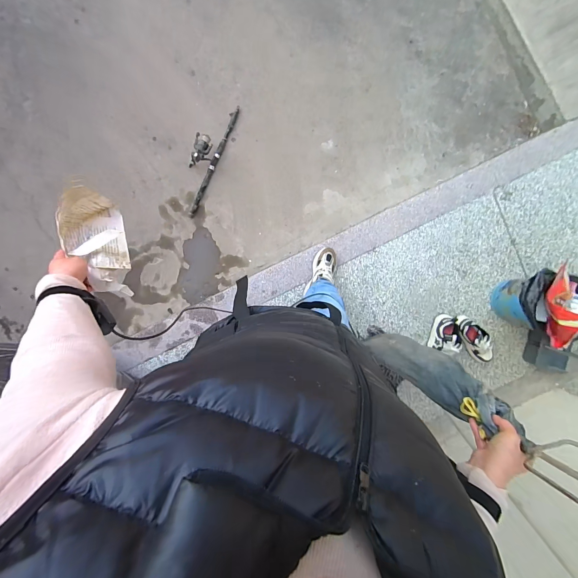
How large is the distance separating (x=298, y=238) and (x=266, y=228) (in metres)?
0.159

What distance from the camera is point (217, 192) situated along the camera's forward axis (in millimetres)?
1415

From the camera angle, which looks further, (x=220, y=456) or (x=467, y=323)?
(x=467, y=323)

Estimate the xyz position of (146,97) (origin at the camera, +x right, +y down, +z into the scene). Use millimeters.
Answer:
(-676, -910, 1398)

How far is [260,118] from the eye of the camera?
54.40 inches

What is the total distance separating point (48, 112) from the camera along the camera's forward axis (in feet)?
4.464

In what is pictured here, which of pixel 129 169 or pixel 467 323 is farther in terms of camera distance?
pixel 129 169

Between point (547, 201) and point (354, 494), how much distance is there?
5.376 feet

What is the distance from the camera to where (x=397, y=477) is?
19.2 cm

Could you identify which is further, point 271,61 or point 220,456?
point 271,61

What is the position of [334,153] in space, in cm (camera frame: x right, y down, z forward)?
(21.3, -63.8, 138.6)

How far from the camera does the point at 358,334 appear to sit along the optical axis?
1.332 m

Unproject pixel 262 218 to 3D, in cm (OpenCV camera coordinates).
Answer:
(-12.6, -34.0, 141.4)

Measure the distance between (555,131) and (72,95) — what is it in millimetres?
2180

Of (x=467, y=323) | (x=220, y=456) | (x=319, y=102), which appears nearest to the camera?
(x=220, y=456)

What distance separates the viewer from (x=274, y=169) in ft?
4.504

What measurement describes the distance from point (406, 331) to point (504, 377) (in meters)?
0.518

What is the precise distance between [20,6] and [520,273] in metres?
2.507

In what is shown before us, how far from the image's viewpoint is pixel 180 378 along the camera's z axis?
0.640 feet

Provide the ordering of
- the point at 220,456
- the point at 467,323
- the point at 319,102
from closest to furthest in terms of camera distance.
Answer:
the point at 220,456 → the point at 467,323 → the point at 319,102

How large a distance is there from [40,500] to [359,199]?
1.426 meters

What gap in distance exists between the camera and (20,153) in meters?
1.347

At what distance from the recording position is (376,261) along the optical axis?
1.297m
